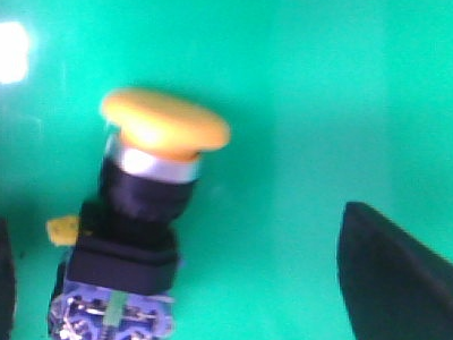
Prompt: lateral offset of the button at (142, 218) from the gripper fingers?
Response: 0.011 meters to the left

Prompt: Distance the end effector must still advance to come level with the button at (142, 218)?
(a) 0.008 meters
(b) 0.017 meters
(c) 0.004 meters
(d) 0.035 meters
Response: (d)

